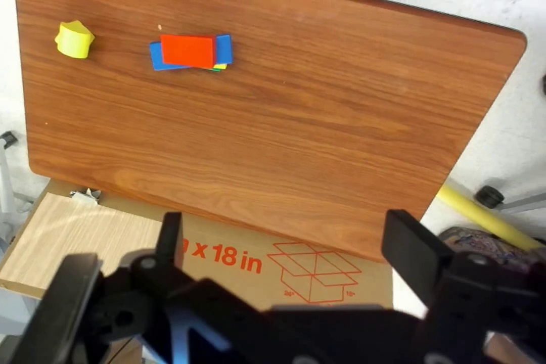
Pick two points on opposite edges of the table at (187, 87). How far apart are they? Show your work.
True size ≈ 59.7 cm
Opposite edges: (20, 50), (463, 149)
Apparent size = sqrt((463 - 20)^2 + (149 - 50)^2) = 454 px
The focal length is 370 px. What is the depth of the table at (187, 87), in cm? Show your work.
Distance = focal length * true size / apparent size = 370 * 59.7 / 454 = 48.7 cm
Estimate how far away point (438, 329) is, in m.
0.079
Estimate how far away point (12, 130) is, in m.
1.541
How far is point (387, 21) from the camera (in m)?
0.412
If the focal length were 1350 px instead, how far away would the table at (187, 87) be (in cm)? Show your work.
Distance = focal length * true size / apparent size = 1350 * 59.7 / 454 = 177.5 cm
